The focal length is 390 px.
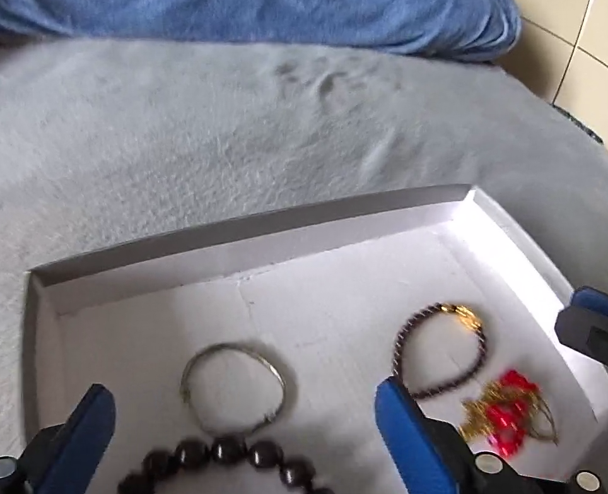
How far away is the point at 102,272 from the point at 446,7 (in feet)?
2.82

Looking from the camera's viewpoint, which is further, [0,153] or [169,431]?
[0,153]

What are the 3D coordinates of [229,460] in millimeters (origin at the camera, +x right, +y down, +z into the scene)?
(-28, 84, 135)

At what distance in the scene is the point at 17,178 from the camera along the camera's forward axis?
0.25 metres

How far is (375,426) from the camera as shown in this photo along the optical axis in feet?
0.54

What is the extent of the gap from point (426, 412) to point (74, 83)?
1.631 ft

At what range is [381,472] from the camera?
14.8 centimetres

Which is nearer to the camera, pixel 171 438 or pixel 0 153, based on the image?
pixel 171 438

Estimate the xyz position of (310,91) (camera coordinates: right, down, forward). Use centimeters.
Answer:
(1.2, -18.5, 44.0)

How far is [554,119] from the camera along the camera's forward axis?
26.34 inches

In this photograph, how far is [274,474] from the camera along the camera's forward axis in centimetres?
13.9

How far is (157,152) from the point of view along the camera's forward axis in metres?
0.29

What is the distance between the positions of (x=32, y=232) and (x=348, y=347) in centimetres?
21.2

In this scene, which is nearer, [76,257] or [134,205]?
[76,257]

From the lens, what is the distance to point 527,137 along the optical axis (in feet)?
1.75

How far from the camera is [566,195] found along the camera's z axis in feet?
1.35

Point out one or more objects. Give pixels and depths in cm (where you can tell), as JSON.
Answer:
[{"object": "silver bangle", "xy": [238, 389]}, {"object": "shallow white tray", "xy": [45, 348], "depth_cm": 14.1}]

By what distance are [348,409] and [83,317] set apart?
0.460 feet
